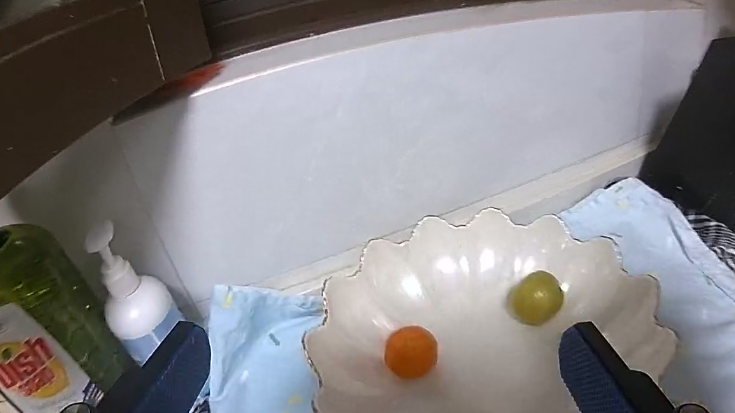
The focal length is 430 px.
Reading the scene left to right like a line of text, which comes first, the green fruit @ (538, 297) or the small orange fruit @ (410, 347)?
the small orange fruit
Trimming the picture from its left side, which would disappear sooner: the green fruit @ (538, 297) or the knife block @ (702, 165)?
the green fruit
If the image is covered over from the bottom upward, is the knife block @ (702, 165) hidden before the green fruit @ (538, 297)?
no
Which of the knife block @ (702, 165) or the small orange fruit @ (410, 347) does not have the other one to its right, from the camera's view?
the knife block
